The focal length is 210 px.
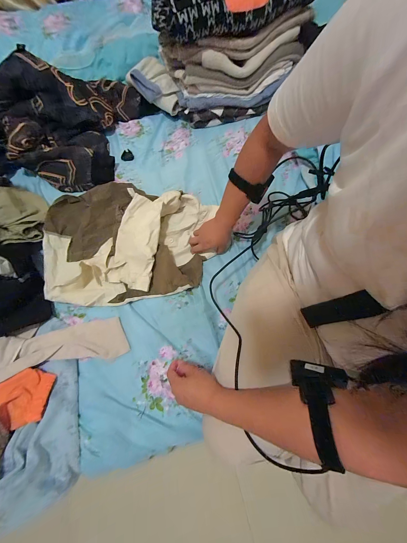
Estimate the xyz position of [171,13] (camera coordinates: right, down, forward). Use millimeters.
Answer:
(-76, -601, 458)

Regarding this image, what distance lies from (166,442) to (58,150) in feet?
2.63

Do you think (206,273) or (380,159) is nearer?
(380,159)

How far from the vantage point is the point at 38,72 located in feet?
1.76

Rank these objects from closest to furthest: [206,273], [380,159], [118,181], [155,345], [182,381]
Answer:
[380,159]
[182,381]
[155,345]
[206,273]
[118,181]

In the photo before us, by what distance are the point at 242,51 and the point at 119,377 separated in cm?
91.1

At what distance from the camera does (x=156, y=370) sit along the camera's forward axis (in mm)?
485

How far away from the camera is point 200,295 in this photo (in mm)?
540

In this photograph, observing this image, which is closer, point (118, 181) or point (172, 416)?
point (172, 416)

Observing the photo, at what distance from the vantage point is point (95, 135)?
0.65m

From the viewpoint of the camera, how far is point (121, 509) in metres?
0.49

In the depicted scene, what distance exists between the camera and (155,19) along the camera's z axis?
49.9cm

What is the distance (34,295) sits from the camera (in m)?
0.51

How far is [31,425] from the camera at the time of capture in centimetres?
42.1

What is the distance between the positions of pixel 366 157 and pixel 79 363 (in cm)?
61.4

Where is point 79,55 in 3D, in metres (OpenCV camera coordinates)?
(-0.401, -0.697, 0.632)

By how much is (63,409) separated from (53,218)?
46.8 centimetres

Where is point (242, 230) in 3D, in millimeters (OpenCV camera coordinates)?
(107, -117, 601)

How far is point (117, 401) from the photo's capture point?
1.521 ft

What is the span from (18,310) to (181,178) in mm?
554

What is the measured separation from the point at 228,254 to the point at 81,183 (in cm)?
49.7

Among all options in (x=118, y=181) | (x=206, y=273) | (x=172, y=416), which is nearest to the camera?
(x=172, y=416)
